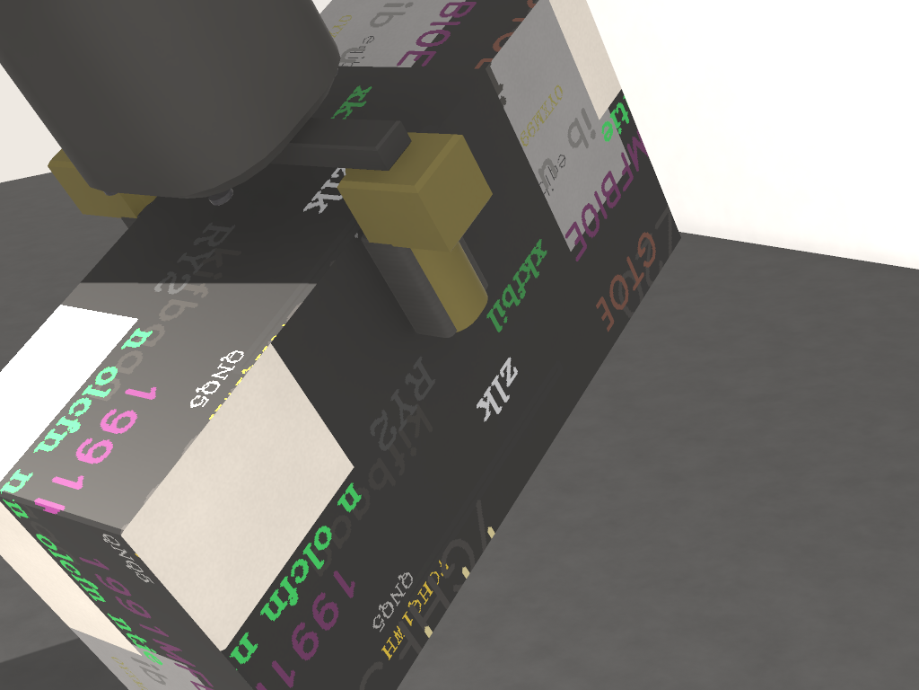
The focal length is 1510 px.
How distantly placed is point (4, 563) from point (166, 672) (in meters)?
2.13

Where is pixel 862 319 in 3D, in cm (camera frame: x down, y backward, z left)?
(-4.9, -289.0, -77.0)

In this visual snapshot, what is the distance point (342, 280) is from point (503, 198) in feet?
0.18

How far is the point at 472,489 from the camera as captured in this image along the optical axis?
0.35 meters

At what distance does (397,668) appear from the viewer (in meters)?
0.34

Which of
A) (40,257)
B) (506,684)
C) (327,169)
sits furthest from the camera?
(40,257)

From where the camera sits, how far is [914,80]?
3.00 meters

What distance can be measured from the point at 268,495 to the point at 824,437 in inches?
86.72

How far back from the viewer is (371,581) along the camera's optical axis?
0.33 m

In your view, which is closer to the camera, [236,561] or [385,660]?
[236,561]

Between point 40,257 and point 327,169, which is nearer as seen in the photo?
point 327,169

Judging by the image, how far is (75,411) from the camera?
0.991ft

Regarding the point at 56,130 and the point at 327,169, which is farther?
the point at 327,169

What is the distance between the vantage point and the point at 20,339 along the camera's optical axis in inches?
135.60

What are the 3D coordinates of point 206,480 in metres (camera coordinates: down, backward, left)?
(0.025, -0.284, 0.047)

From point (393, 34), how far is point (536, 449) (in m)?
0.10

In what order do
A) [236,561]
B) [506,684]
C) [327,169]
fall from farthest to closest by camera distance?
1. [506,684]
2. [327,169]
3. [236,561]

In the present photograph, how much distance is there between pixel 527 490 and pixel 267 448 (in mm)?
2076

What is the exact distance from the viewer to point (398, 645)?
0.34m

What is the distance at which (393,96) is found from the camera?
34.0 cm

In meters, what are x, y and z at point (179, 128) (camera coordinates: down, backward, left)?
(-0.041, -0.285, 0.053)

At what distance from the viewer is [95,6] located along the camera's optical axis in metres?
0.27

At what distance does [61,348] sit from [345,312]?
6.3 cm
